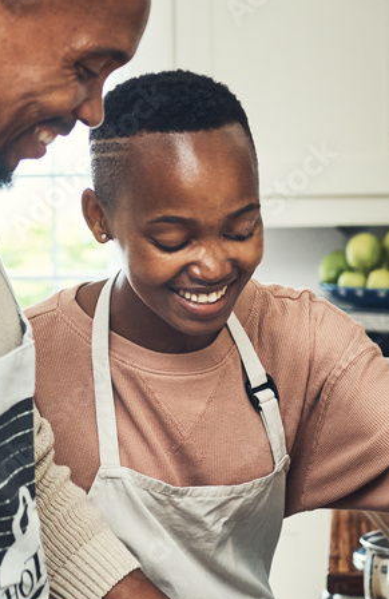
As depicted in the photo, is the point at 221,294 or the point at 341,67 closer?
the point at 221,294

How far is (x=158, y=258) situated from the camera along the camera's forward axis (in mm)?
1301

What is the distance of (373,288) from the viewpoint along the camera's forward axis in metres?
2.78

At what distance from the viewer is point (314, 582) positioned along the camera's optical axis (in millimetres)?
2901

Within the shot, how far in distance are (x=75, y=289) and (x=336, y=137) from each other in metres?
1.42

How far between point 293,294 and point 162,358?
198mm

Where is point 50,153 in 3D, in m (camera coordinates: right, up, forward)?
(-0.38, 0.38, 3.29)

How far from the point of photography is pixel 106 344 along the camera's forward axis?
1373 millimetres

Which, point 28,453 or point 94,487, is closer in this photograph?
point 28,453

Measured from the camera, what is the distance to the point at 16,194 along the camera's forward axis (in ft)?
10.9

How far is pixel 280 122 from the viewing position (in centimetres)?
278

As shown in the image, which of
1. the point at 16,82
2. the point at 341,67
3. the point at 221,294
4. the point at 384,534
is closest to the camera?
the point at 16,82

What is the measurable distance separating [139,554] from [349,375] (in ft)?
1.02

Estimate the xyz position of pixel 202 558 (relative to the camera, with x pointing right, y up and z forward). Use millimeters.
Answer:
(9, -285, 1340)

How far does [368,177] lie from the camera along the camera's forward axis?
276 centimetres

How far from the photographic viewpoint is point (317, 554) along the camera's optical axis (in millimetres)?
2886

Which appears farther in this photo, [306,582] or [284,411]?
[306,582]

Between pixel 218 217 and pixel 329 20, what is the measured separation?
158 cm

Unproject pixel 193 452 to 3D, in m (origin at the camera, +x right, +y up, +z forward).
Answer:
(0.00, -0.17, 1.35)

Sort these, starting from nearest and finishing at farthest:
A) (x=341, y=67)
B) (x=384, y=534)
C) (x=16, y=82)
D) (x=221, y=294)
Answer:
(x=16, y=82) → (x=221, y=294) → (x=384, y=534) → (x=341, y=67)

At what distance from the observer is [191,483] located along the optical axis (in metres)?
1.35

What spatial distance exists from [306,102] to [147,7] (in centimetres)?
177

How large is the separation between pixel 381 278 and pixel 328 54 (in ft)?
1.65
